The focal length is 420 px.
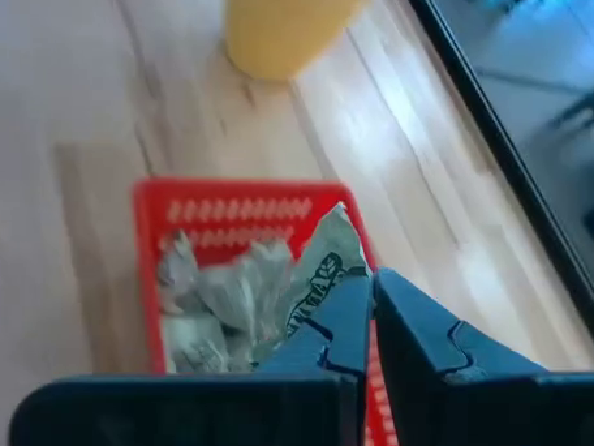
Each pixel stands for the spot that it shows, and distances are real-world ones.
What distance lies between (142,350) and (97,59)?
0.176 metres

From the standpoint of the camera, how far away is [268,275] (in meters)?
0.216

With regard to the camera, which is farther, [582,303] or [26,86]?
[582,303]

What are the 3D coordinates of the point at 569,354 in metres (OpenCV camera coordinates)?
(0.241, 0.116, 0.351)

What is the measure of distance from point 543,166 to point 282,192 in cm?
254.7

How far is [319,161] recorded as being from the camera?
316mm

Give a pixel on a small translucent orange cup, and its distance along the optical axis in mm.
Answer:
(274, 24), 274 mm

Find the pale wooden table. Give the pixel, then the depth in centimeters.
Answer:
[31, 103], 23.7 centimeters

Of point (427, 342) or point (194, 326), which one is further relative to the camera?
point (194, 326)

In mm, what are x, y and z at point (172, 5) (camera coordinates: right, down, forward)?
(-90, -158, 317)

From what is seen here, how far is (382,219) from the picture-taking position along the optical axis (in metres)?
0.318

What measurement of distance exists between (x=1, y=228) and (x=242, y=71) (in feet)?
0.613

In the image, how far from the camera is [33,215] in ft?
0.696

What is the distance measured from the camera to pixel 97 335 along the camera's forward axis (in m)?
0.201

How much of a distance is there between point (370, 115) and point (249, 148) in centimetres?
13.3

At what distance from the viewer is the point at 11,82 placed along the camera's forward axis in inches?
9.32

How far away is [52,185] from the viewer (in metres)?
0.222

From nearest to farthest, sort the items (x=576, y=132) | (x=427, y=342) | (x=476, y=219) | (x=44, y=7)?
(x=427, y=342)
(x=44, y=7)
(x=476, y=219)
(x=576, y=132)

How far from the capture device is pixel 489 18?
2828 mm
